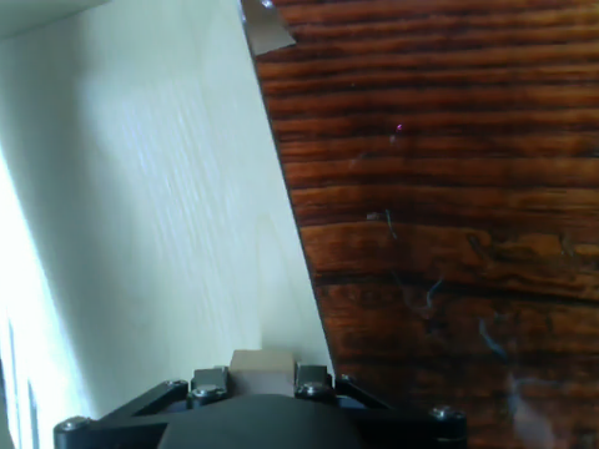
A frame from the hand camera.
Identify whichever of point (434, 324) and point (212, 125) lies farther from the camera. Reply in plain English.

Point (434, 324) is farther.

